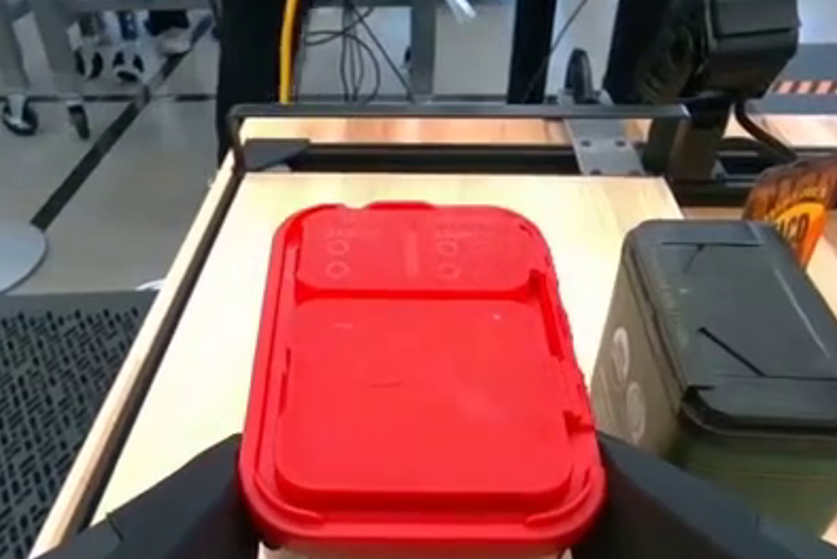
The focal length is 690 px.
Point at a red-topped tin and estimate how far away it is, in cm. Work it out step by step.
Pixel: (421, 470)
Edge pixels: (243, 454), (598, 454)
Size in pixels = 598 - 243 = 355 px
Actual size ≈ 4.7 cm
Distance = focal length · actual size / size in pixels = 690 · 4.7 / 355 = 9.1 cm
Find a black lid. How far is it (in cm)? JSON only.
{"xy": [770, 370], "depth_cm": 10.8}
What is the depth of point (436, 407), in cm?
9.2
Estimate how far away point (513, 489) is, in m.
0.084
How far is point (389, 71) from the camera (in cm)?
251.6
